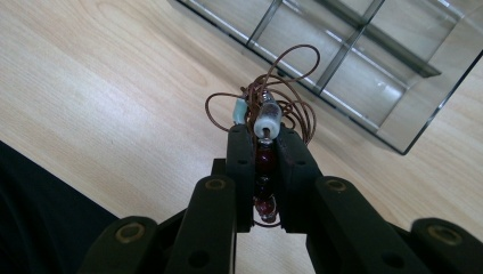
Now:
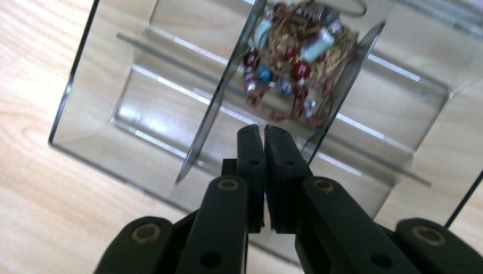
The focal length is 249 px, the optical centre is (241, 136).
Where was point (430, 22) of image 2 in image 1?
out of view
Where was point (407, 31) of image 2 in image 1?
out of view
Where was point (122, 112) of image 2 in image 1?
out of view
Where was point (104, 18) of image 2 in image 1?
out of view
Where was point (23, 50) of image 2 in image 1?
out of view
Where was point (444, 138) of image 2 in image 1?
[449, 56]
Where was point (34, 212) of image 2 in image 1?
[92, 82]
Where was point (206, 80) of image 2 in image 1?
out of view
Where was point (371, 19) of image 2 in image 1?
out of view
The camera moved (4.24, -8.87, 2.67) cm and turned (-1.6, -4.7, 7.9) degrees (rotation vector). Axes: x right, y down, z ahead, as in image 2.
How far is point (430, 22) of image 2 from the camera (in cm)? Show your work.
Match in image 1: out of view, so can't triangulate
Depth ≈ 13.2 cm
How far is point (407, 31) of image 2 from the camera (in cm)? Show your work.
Match in image 1: out of view, so can't triangulate
Depth ≈ 13.5 cm
